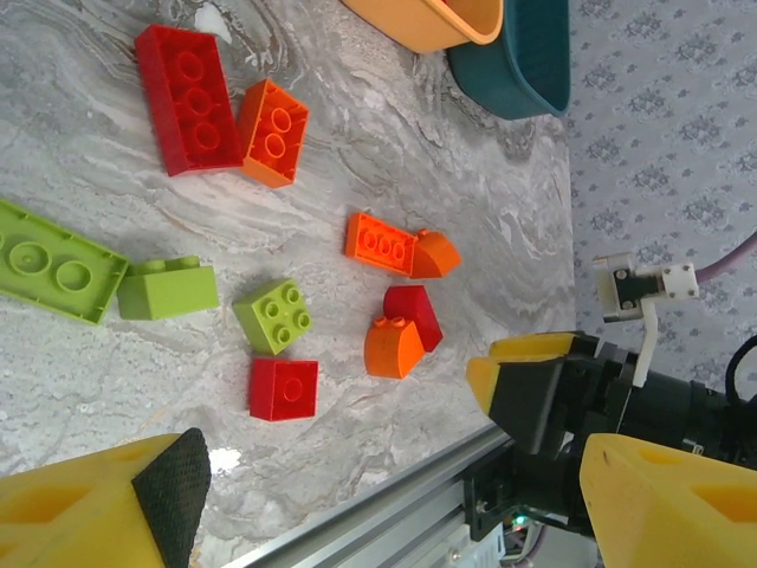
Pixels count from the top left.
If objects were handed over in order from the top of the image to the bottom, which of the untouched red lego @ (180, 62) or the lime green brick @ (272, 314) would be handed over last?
the lime green brick
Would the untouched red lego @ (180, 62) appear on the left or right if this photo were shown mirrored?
right
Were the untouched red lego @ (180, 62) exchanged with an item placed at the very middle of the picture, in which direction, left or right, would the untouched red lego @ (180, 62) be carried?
right
